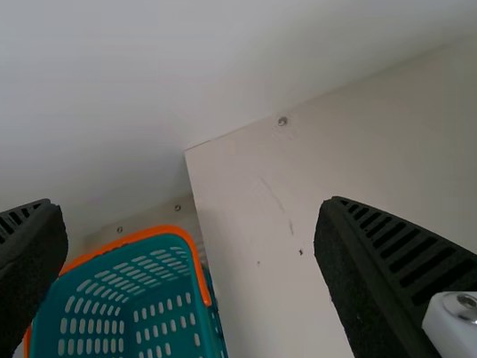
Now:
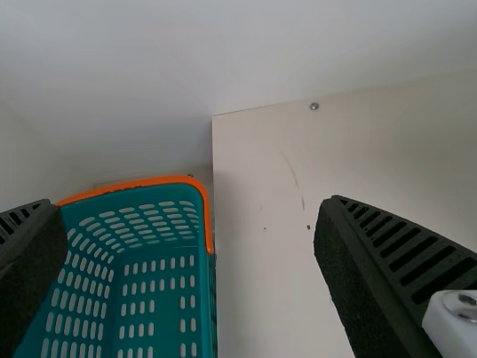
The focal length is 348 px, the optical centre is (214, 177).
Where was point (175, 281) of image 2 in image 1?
[185, 319]
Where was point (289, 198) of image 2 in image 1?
[276, 225]
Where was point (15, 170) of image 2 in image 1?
hidden
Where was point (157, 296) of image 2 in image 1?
[171, 337]
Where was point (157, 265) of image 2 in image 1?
[164, 305]
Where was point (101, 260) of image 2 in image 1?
[108, 315]
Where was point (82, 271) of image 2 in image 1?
[91, 334]
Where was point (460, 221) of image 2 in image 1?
[448, 219]
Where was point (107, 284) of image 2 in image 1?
[120, 337]
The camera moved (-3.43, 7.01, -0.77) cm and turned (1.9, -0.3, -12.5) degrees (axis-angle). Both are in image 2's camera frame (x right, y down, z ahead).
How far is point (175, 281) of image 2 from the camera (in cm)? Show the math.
Same point in image 1: (185, 319)
Lens distortion: small
With the camera's turn undone = (185, 319) rotated by (-1.9, 0.3, 12.5) degrees = (155, 323)
Disparity in y = 323 − 281 = 42 px
Pixels from centre = 323 − 177 = 146 px
Depth = (focal length × move down − pixels from centre × move ahead) / disparity = (348 × 7.01 − 146 × (-0.77)) / 42 = (2439.48 − (-112.42)) / 42 = 2551.9 / 42 = 60.8 cm
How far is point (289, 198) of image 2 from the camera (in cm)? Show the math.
Same point in image 1: (276, 225)
Lens distortion: small
With the camera's turn undone = (276, 225) rotated by (-1.9, 0.3, 12.5) degrees = (265, 249)
Disparity in y = 249 − 198 = 51 px
Pixels from centre = 249 − 177 = 72 px
Depth = (focal length × move down − pixels from centre × move ahead) / disparity = (348 × 7.01 − 72 × (-0.77)) / 51 = (2439.48 − (-55.44)) / 51 = 2494.92 / 51 = 48.9 cm
